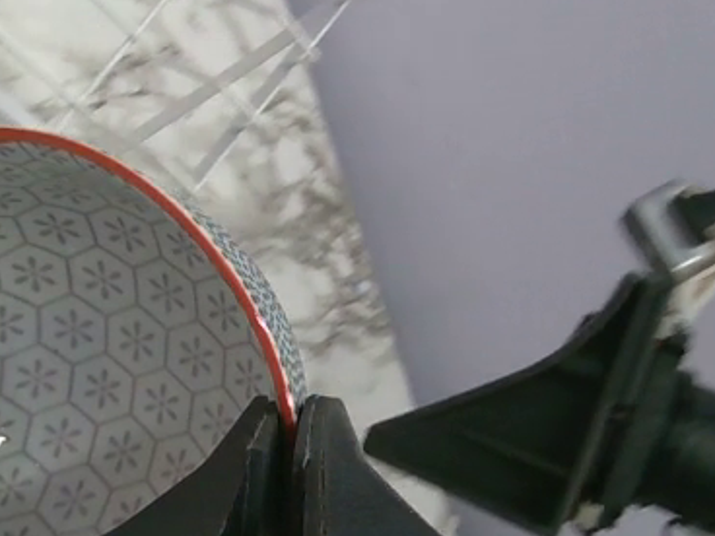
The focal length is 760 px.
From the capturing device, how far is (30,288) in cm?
16.8

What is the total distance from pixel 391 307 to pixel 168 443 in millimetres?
560

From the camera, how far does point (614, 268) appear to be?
62.6cm

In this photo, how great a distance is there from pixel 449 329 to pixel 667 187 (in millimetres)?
379

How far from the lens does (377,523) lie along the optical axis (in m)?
0.08

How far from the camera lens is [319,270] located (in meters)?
0.62

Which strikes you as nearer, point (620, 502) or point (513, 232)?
point (620, 502)

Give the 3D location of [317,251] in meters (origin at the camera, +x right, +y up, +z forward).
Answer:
(-0.033, 0.013, 0.623)

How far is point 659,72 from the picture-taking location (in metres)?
0.60

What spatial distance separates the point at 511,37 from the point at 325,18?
13.75 inches

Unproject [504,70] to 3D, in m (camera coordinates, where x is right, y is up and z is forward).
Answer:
(0.122, 0.164, 0.654)

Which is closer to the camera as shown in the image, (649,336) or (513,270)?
(649,336)

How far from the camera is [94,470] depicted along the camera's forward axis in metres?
0.17

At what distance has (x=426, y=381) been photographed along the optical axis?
0.72 m

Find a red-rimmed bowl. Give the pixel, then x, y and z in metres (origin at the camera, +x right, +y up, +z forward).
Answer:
(16, 338), at (-0.078, -0.016, 0.171)

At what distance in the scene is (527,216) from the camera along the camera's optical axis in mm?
657

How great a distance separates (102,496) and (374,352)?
0.49m

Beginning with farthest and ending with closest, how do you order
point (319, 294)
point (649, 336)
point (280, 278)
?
1. point (319, 294)
2. point (280, 278)
3. point (649, 336)
